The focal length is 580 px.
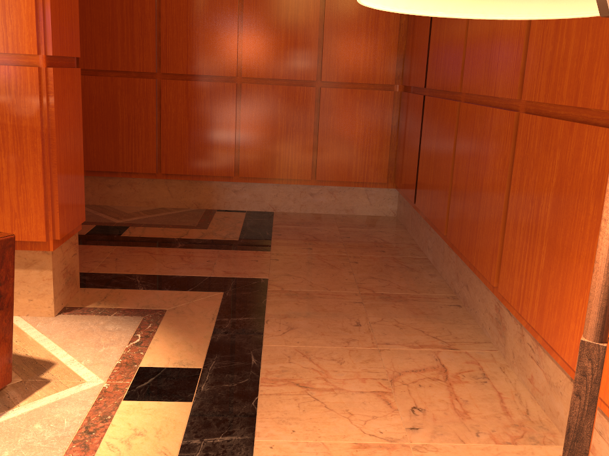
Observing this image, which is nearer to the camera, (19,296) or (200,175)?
(19,296)

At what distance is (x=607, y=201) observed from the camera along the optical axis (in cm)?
72

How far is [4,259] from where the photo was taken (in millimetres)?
1965

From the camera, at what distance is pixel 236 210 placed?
191 inches

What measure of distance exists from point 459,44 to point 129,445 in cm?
250

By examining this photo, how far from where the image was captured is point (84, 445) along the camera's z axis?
1.83 m

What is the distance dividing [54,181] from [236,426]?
1351 millimetres

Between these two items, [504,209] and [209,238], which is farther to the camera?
[209,238]

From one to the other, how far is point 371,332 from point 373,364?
30 centimetres

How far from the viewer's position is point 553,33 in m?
2.00

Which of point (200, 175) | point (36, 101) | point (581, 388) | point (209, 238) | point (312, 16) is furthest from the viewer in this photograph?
point (200, 175)

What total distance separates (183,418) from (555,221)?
56.0 inches

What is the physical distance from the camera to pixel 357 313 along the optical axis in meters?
2.91

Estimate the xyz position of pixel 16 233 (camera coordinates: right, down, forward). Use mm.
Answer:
(-1258, 24, 2557)

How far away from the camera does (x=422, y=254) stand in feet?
12.8

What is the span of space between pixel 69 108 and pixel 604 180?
2200 millimetres

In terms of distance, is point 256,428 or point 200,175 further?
point 200,175

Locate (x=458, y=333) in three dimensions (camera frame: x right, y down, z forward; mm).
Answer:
(718, 491, 2734)

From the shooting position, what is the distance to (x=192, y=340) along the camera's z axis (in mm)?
2541

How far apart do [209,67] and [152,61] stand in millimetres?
441

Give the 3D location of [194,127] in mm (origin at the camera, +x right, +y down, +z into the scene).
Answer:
(-877, -801, 4612)

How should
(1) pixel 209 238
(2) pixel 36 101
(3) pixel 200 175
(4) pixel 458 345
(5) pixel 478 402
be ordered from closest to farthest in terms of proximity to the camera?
(5) pixel 478 402 < (2) pixel 36 101 < (4) pixel 458 345 < (1) pixel 209 238 < (3) pixel 200 175

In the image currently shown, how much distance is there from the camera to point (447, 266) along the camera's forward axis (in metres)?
3.38
